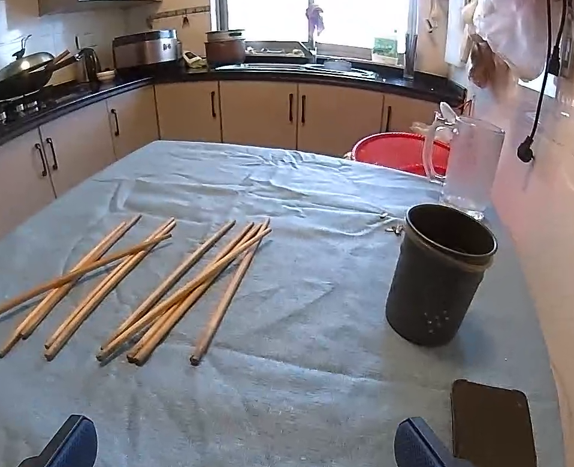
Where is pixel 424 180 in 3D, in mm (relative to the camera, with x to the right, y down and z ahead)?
(257, -109, 656)

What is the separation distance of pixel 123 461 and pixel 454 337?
0.30 m

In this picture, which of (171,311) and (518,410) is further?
(171,311)

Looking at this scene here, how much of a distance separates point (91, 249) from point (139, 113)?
1.45 m

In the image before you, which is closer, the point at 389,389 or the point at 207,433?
the point at 207,433

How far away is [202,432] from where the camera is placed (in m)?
0.21

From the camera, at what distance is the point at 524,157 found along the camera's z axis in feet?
2.15

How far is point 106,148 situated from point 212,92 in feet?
1.83

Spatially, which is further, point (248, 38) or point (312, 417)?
point (248, 38)

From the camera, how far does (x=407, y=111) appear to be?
1468 mm

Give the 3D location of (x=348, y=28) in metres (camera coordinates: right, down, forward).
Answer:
(0.380, -1.211, 1.889)

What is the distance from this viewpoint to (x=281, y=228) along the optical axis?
1.499 ft

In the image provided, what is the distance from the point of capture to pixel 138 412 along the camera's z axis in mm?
222

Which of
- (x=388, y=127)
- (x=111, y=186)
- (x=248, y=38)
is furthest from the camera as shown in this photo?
(x=248, y=38)

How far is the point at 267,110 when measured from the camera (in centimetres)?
163.5

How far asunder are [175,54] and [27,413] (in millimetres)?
1945

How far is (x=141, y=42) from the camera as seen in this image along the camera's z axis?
5.127ft

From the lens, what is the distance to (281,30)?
2015 mm

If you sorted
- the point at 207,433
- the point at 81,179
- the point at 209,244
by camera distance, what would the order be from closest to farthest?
the point at 207,433 < the point at 209,244 < the point at 81,179

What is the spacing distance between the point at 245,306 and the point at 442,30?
75.08 inches

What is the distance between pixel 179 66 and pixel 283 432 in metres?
2.05

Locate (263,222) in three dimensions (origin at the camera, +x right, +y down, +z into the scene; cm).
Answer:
(-2.9, -1.4, 46.7)

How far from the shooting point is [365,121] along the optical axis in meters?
1.54
